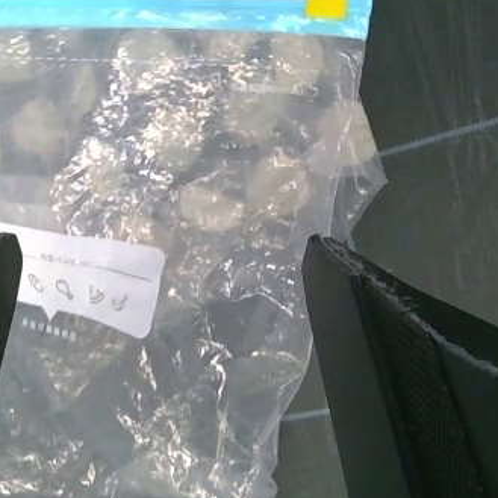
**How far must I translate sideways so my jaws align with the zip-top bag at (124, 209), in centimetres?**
1.9 left

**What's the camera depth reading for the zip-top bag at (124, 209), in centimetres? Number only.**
28.3

